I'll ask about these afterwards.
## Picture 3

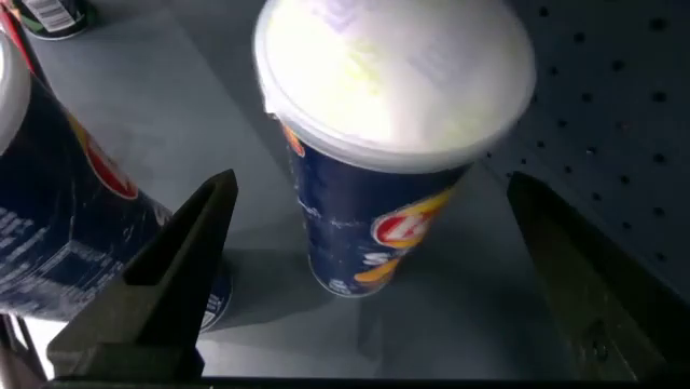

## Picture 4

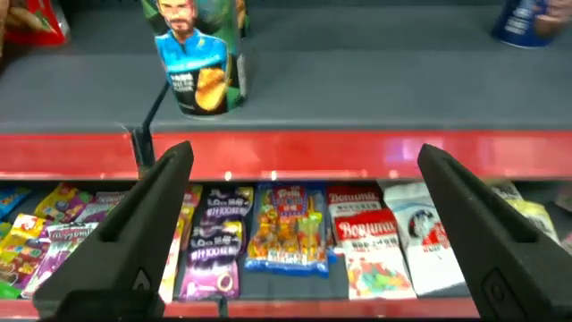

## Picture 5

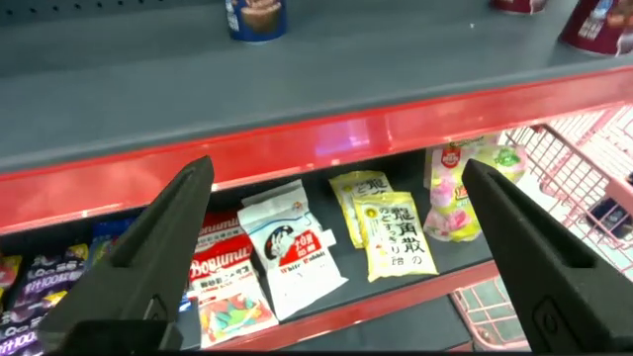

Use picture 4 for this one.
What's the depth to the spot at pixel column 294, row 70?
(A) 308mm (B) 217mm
(A) 308mm
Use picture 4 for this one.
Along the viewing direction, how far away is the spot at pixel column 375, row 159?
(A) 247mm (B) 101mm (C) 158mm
(A) 247mm
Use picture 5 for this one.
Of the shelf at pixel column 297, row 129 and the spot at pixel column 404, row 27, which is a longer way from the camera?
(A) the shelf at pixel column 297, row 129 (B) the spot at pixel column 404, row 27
(B) the spot at pixel column 404, row 27
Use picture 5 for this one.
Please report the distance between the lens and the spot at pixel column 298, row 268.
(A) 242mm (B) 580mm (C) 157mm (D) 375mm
(B) 580mm
